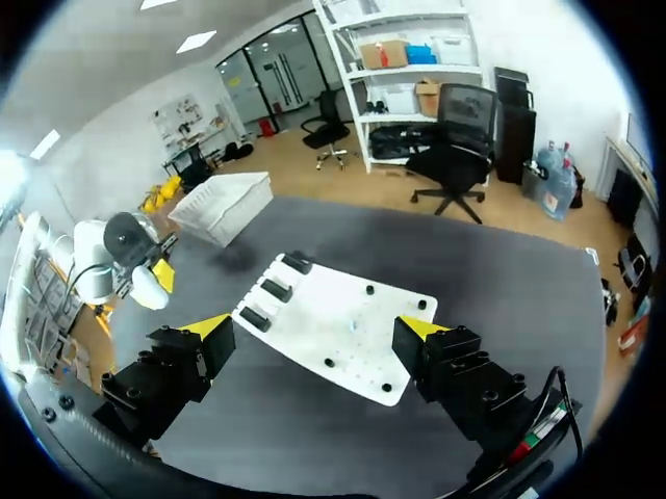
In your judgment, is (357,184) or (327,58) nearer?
(357,184)

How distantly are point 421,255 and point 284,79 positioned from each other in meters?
4.454

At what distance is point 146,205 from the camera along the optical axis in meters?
2.260

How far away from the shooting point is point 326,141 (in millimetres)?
2093

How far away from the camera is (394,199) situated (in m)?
1.673

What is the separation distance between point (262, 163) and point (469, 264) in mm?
3303

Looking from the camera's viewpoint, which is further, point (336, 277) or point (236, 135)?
point (236, 135)

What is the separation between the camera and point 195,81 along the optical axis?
3.199 metres

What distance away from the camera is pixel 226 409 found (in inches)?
9.25

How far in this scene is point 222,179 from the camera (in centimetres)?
74.1

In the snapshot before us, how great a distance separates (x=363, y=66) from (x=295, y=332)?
6.345 feet

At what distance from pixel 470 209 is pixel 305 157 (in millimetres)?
2194

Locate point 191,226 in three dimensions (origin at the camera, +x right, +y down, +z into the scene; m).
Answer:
(-0.349, -0.044, 0.526)

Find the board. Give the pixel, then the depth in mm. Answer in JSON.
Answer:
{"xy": [333, 323], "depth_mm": 296}

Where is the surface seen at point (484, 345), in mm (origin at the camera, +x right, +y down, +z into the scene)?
(211, 134, 202)

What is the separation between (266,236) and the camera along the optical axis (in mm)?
505

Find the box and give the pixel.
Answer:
(224,203)

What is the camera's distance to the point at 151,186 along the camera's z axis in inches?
125.85

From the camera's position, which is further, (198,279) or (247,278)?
(198,279)
